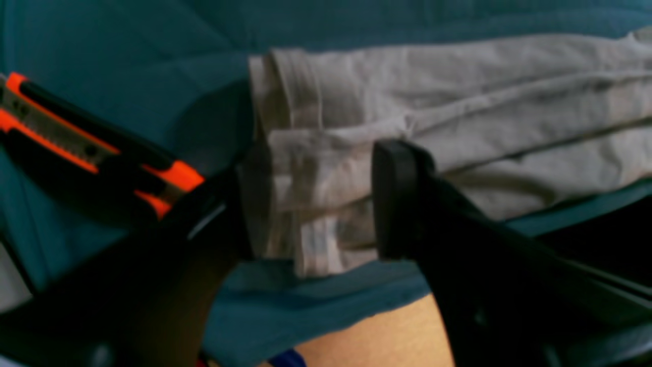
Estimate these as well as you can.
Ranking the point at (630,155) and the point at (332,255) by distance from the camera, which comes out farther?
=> As for the point at (630,155) and the point at (332,255), the farther away is the point at (630,155).
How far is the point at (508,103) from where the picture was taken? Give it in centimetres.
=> The camera's distance to the point at (508,103) comes out to 18.6 centimetres.
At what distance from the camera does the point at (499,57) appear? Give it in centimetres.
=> Looking through the camera, the point at (499,57) is about 18.4 centimetres away.
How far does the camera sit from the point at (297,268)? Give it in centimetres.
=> The camera is separated from the point at (297,268) by 18.2 centimetres.
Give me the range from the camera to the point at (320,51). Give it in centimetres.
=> The estimated depth of the point at (320,51) from the camera is 18.1 centimetres.
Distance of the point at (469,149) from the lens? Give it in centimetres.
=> Looking through the camera, the point at (469,149) is about 18.2 centimetres away.
